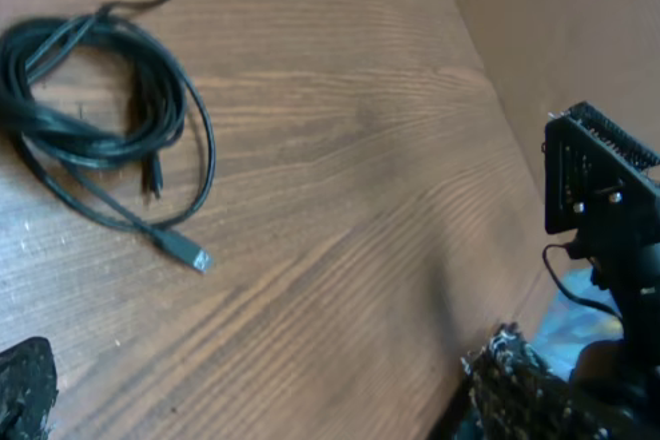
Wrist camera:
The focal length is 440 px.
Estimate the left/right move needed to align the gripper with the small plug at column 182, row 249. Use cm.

5.7 centimetres to the left.

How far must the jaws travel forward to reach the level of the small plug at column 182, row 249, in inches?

6.6 inches.

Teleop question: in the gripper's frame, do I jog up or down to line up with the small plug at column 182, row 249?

Down.

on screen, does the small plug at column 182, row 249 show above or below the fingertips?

Above.

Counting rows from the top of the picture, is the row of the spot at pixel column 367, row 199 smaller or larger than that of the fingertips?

Smaller.

